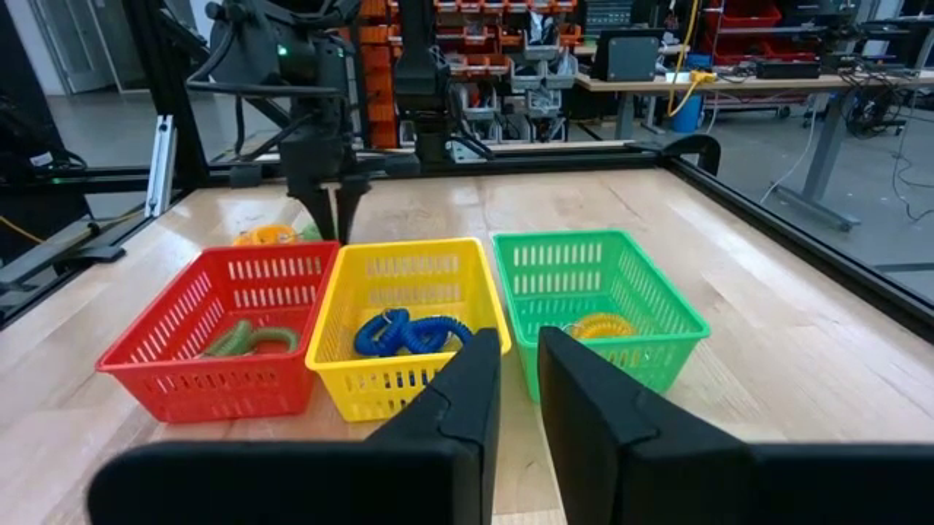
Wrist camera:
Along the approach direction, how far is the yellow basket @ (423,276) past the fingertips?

26.0 cm

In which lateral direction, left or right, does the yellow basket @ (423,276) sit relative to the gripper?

left

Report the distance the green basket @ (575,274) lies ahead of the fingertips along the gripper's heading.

27.2 cm

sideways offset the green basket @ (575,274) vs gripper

right: 7.6 cm

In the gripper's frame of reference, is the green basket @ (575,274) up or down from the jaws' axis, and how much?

down: 8.9 cm

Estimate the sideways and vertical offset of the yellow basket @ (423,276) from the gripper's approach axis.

left: 4.9 cm, down: 8.6 cm

